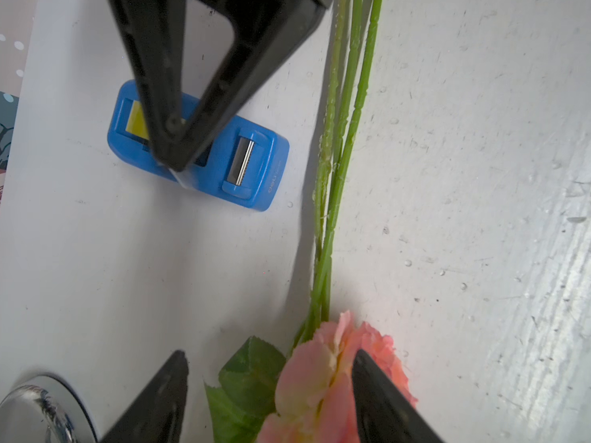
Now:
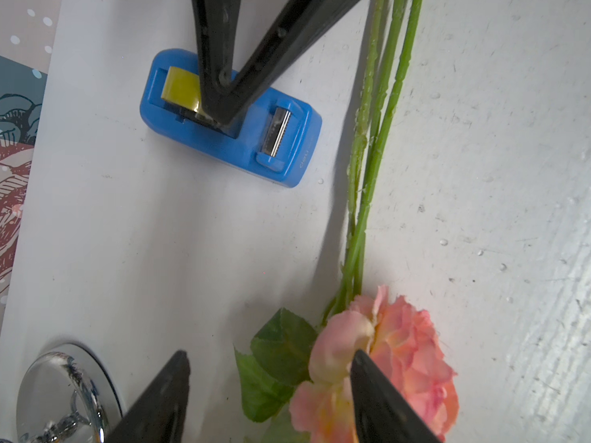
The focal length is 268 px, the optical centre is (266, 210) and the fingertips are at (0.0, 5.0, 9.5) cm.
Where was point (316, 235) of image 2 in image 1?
[287, 258]
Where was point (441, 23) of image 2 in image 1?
[396, 52]
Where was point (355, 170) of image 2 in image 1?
[320, 195]
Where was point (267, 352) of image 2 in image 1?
[235, 384]
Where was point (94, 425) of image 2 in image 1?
out of view
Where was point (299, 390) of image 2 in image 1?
[266, 424]
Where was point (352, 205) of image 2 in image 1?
[318, 230]
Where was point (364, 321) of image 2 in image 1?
[326, 351]
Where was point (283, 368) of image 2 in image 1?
[252, 399]
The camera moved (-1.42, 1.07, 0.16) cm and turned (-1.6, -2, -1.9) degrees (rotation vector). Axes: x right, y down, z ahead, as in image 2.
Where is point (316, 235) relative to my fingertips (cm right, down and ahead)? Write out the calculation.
In image 1: (287, 258)
Lens distortion: small
Without the rotation = (287, 258) rotated by (1.6, 2, 1.9) degrees = (295, 251)
Shift in x = 295 - 316 = -21 px
Pixels from centre = 295 - 266 = 29 px
Depth = (focal length · move right - pixels from centre · move ahead) / shift = (268 · (-1.42) - 29 · 0.16) / (-21) = (-380.56 - 4.64) / (-21) = -385.2 / (-21) = 18.3 cm
Right of the camera = (x - centre x) · depth / focal length = (316 - 266) · 18.3 / 268 = 3.4 cm
Down from the camera = (y - centre y) · depth / focal length = (235 - 210) · 18.3 / 268 = 1.7 cm
Offset = (right, down, depth) - fingertips = (3.4, 1.7, 18.3) - (0.0, 5.0, 9.5) = (3.4, -3.3, 8.8) cm
Is that point where the fingertips would close? no
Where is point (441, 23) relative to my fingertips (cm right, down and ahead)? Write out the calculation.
In image 1: (396, 52)
Lens distortion: small
Without the rotation = (396, 52) rotated by (1.6, 2, 1.9) degrees = (416, 43)
Shift in x = 416 - 441 = -25 px
Pixels from centre = 416 - 266 = 150 px
Depth = (focal length · move right - pixels from centre · move ahead) / shift = (268 · (-1.42) - 150 · 0.16) / (-25) = (-380.56 - 24) / (-25) = -404.56 / (-25) = 16.2 cm
Right of the camera ≈ 10.5 cm
Down from the camera ≈ -10.6 cm
Offset = (right, down, depth) - fingertips = (10.5, -10.6, 16.2) - (0.0, 5.0, 9.5) = (10.5, -15.6, 6.7) cm
Is that point where the fingertips would close? no
